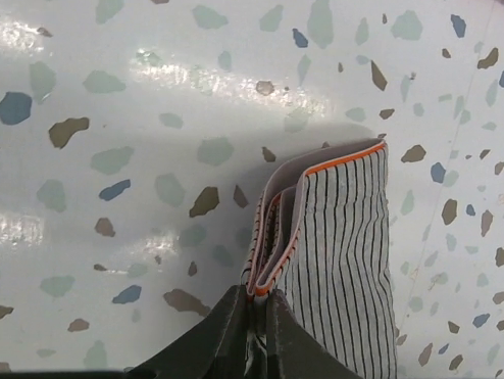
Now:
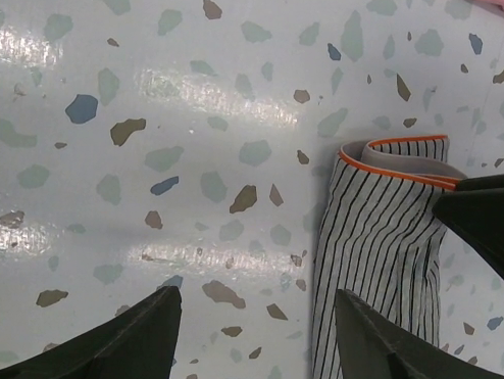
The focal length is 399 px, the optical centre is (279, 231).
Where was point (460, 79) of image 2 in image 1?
[442, 64]
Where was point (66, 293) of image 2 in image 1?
[11, 309]
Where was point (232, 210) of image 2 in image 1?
[192, 214]
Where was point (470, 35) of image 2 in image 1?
[452, 16]
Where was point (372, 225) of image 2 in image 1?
moved
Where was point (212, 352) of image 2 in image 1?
hidden
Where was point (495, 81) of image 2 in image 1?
[480, 66]
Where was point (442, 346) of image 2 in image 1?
[425, 346]
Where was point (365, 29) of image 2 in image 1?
[335, 11]
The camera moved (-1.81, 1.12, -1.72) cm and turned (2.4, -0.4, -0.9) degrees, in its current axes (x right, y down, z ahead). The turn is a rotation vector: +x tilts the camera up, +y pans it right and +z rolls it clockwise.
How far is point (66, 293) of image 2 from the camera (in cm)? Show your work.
Same point in image 1: (11, 309)
Lens distortion: small
With the camera's turn undone = (11, 309) rotated by (-2.4, 0.4, 0.9) degrees = (11, 322)
Parallax in x = 11 - 66 = -55 px
Pixels from centre = 11 - 279 = -268 px
Depth = (focal length × move right - pixels from centre × move ahead) / parallax = (399 × (-1.81) - (-268) × (-1.72)) / (-55) = (-722.19 - 460.96) / (-55) = -1183.15 / (-55) = 21.5 cm
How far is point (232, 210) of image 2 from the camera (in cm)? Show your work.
Same point in image 1: (192, 214)
Lens distortion: small
With the camera's turn undone = (192, 214) rotated by (-2.4, 0.4, 0.9) degrees = (195, 229)
Parallax in x = 195 - 232 = -37 px
Pixels from centre = 195 - 279 = -84 px
Depth = (focal length × move right - pixels from centre × move ahead) / parallax = (399 × (-1.81) - (-84) × (-1.72)) / (-37) = (-722.19 - 144.48) / (-37) = -866.67 / (-37) = 23.4 cm
